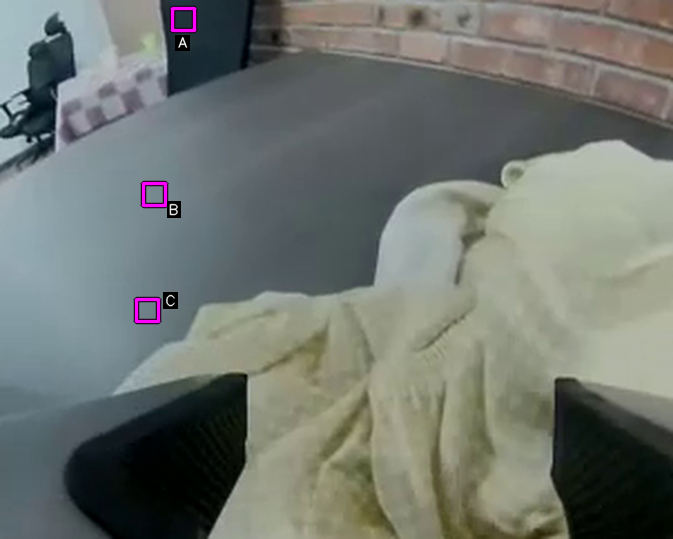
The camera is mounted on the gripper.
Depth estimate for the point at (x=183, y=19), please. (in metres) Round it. 0.81m
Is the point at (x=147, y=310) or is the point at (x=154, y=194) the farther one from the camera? The point at (x=154, y=194)
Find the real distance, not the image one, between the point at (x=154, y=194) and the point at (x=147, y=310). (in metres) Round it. 0.17m
